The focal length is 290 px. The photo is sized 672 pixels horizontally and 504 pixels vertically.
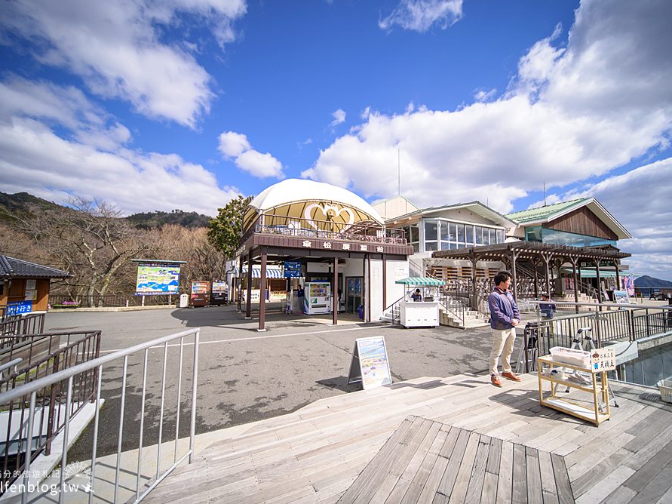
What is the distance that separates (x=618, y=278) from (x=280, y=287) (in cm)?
3332

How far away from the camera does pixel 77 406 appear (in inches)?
195

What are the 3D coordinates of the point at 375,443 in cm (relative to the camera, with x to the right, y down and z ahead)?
(43, 201, 299)

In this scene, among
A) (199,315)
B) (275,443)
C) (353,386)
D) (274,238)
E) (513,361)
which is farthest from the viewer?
(199,315)

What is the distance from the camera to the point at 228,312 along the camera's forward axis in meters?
20.0

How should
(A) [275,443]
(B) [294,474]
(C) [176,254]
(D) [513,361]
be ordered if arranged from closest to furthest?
(B) [294,474]
(A) [275,443]
(D) [513,361]
(C) [176,254]

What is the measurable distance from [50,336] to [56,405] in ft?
4.25

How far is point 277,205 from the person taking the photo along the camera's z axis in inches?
579

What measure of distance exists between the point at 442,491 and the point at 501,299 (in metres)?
3.18

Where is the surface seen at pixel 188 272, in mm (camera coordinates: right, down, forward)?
(-15523, 2247, 31080)

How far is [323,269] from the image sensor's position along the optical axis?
19.8 meters

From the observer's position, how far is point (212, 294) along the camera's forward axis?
2499 centimetres

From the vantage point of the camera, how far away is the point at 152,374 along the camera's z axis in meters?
6.71

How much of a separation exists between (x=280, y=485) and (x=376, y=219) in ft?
50.4

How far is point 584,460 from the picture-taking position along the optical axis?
2.54 meters

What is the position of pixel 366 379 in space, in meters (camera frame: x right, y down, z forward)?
(0.56, 2.33, 5.19)

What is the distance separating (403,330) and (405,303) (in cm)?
124

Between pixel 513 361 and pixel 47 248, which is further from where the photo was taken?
pixel 47 248

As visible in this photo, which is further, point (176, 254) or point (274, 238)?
point (176, 254)

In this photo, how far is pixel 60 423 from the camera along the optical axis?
429 cm

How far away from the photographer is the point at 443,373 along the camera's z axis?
21.8ft

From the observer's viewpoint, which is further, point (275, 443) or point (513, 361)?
point (513, 361)

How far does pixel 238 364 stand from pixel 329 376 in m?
2.54
